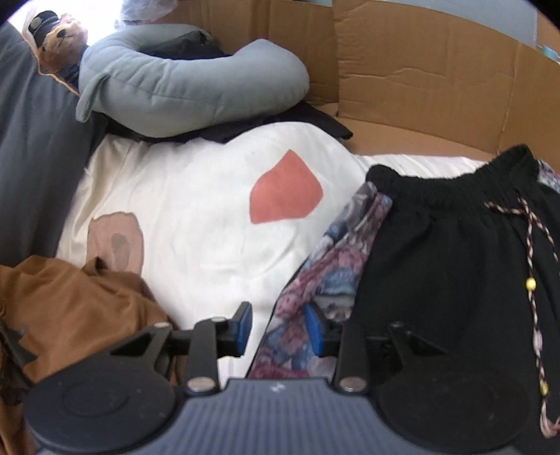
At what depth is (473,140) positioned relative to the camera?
0.322m

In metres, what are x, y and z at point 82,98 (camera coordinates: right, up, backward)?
(-0.192, 0.141, -0.164)

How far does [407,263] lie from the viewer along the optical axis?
0.181 metres

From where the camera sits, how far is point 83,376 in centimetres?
4.7

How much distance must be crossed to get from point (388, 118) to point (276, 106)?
0.760 feet

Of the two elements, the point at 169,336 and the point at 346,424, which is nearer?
the point at 346,424

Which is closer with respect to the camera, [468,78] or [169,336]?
[169,336]

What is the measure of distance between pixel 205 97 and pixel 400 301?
0.794 ft

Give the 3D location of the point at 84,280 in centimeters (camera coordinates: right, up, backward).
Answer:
(-16.0, -3.1, -16.4)

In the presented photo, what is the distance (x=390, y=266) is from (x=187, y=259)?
159mm

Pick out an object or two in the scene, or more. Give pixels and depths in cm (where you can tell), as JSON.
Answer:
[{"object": "teddy bear", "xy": [61, 38]}, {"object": "grey cushion", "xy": [31, 157]}, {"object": "brown garment", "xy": [70, 308], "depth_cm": 14.2}, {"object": "grey-blue curved pillow", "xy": [182, 87], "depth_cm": 19.5}, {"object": "braided drawstring", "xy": [532, 280]}, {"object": "white bedsheet", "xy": [196, 210], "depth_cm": 20.7}]

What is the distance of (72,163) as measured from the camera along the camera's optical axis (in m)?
0.200

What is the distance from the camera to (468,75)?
0.812 feet

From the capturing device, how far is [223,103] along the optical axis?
0.718 ft

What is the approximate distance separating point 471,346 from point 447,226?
10.4cm

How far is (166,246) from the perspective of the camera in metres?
0.200

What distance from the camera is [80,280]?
0.163 meters

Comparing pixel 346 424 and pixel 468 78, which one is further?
pixel 468 78
